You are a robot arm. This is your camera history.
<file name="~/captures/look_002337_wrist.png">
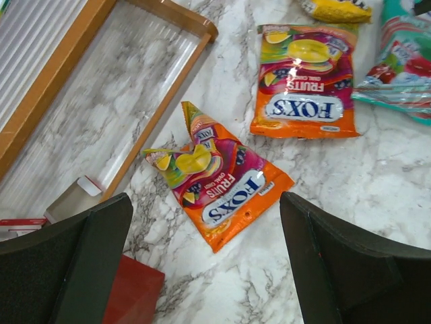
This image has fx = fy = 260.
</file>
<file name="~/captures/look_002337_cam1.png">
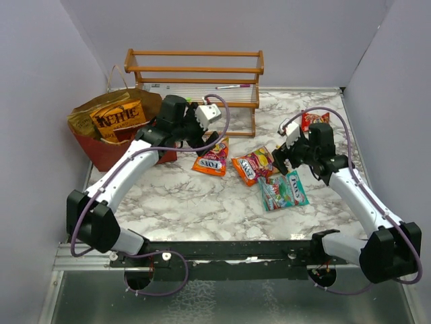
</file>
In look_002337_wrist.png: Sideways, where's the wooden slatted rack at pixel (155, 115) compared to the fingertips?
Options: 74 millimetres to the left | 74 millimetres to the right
74 millimetres to the left
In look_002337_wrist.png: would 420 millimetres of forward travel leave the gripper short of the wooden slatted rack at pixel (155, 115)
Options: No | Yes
No
